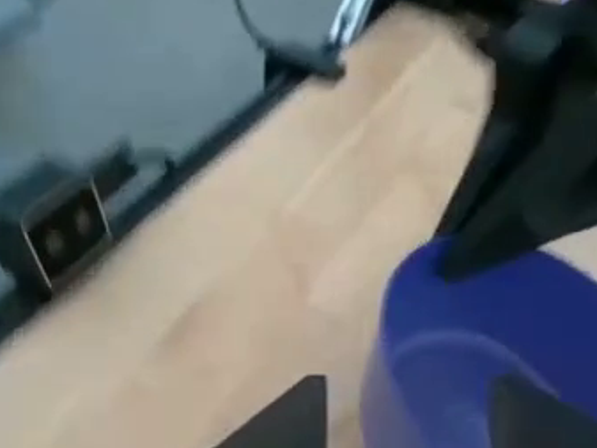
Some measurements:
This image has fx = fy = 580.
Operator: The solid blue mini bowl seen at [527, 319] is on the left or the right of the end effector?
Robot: right
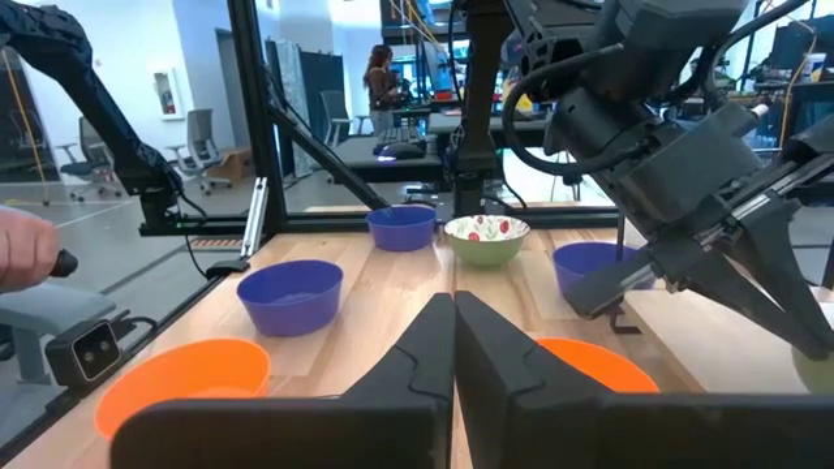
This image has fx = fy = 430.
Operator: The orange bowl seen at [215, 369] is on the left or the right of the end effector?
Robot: left
